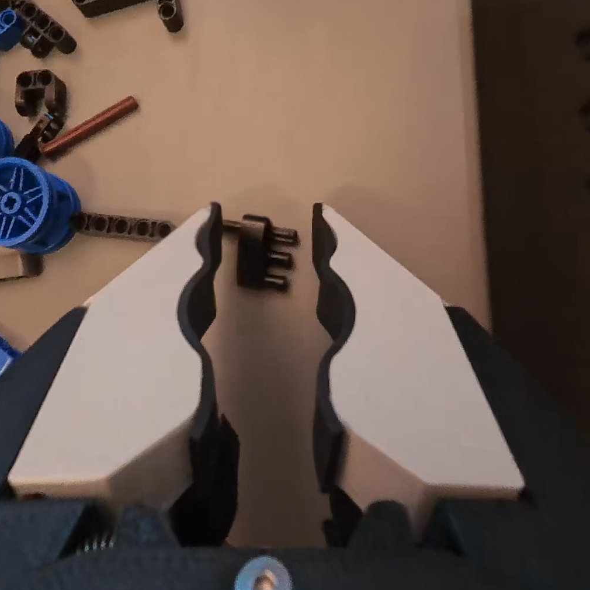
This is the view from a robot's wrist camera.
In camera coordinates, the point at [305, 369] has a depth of 158 millimeters.
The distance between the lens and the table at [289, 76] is 163 millimeters.
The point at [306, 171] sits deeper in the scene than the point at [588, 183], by 26 millimeters.
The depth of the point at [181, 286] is 98 millimeters.
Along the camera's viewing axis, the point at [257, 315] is 160 millimeters out.
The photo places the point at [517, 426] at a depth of 74 millimeters.
